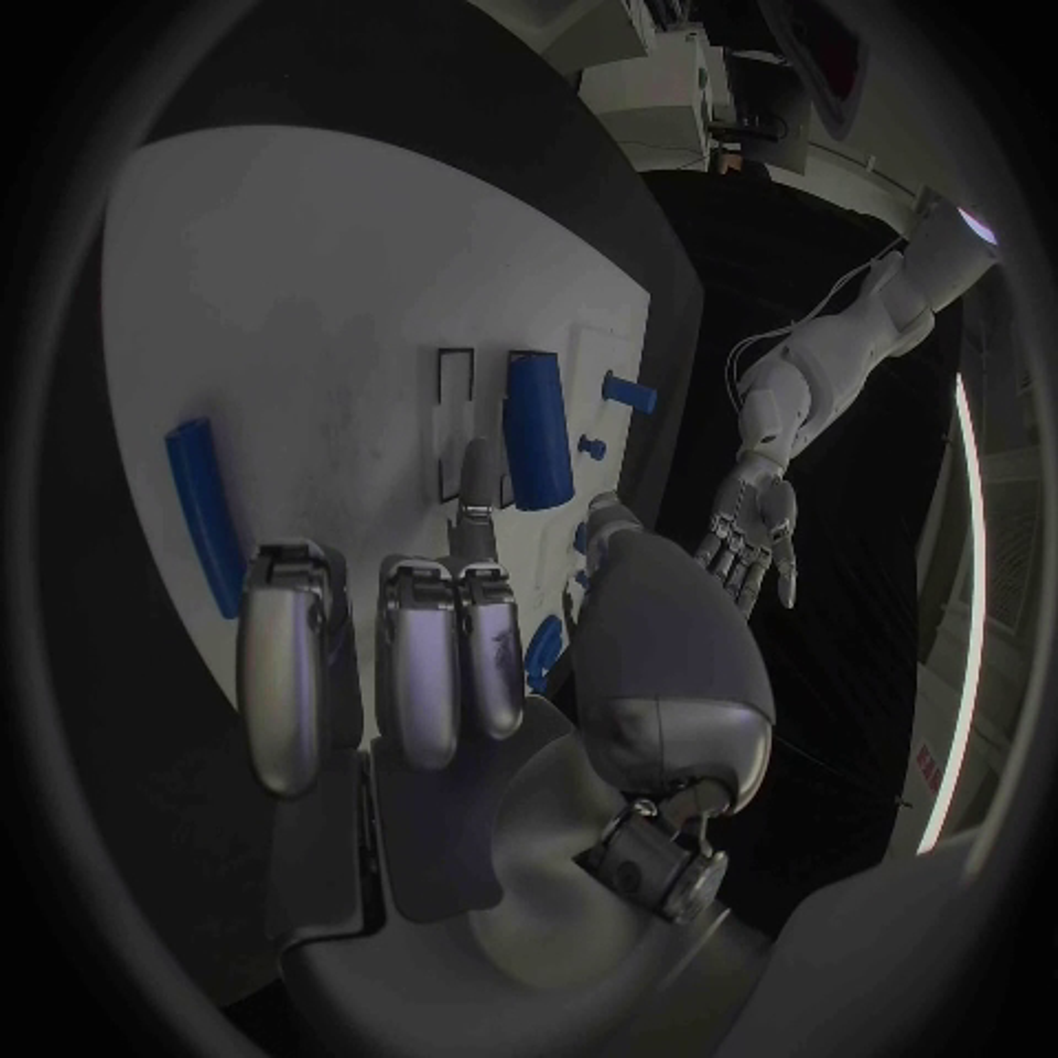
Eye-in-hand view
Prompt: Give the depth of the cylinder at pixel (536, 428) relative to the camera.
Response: 0.139 m

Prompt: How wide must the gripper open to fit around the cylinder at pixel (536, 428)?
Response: 0.031 m

